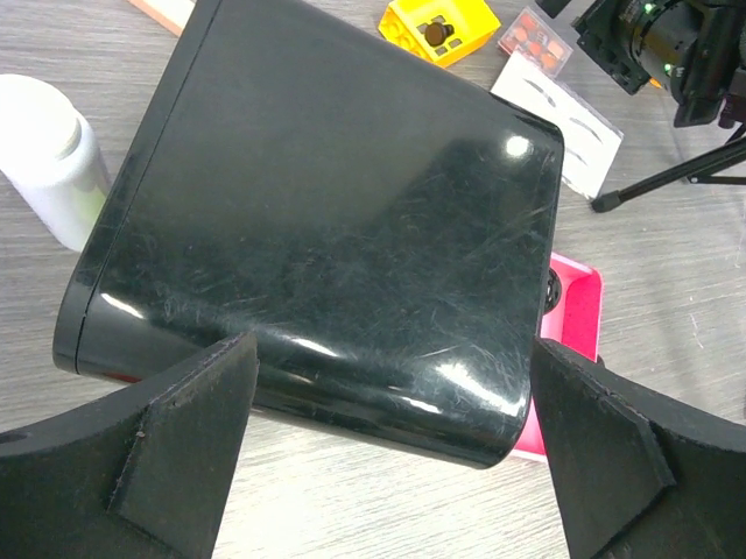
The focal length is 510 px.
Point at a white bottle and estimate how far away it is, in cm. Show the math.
Location: (41, 140)
Opposite edges: (12, 183), (87, 123)
Span in pixels = sqrt((87 - 12)^2 + (183 - 123)^2) = 96 px
Real span: about 4.4 cm
Distance from the camera = focal length * real span / span in pixels = 510 * 4.4 / 96 = 23.4 cm
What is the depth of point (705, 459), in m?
0.064
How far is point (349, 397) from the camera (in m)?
0.194
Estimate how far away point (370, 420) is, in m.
0.199
